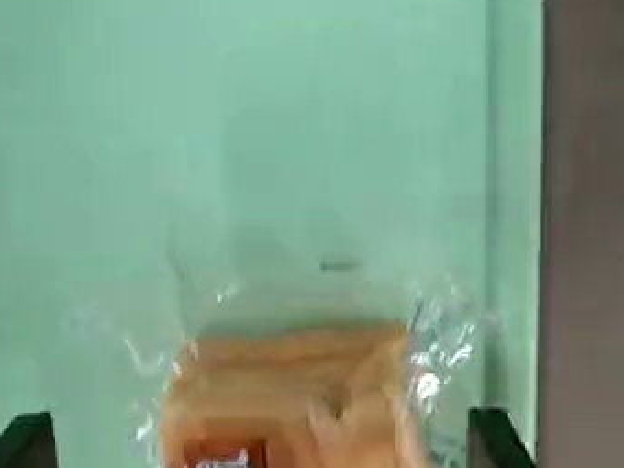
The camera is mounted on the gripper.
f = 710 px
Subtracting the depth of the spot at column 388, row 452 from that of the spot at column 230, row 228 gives 1.3 inches.
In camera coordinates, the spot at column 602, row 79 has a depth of 8.5 inches.
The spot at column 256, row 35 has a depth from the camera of 8.2 inches.
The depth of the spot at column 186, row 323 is 8.8 inches.
